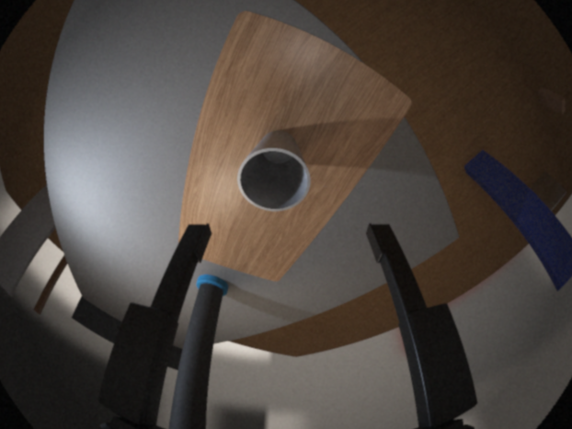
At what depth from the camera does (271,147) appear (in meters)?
0.18

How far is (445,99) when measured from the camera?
35.49 inches

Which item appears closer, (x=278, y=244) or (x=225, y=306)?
(x=278, y=244)

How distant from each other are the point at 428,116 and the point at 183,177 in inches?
55.65

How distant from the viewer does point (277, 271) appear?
18.39 inches

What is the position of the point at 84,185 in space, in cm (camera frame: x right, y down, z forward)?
(-47.8, -6.9, 31.3)

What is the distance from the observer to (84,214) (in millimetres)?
372

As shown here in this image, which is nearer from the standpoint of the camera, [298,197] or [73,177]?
[298,197]

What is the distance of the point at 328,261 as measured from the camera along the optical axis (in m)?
0.44

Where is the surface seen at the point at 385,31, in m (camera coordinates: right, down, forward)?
(0.547, -1.000, 0.707)

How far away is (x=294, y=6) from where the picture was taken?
0.15 m

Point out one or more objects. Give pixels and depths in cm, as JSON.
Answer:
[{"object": "cup", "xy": [274, 173], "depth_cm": 27.2}]

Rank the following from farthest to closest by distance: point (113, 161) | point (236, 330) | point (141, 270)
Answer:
point (236, 330) > point (141, 270) > point (113, 161)

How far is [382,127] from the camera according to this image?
0.25 m

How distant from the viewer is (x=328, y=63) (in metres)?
0.20

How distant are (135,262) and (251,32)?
2.083ft

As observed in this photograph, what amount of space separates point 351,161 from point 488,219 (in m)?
2.56

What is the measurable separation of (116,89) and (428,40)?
146.0 cm
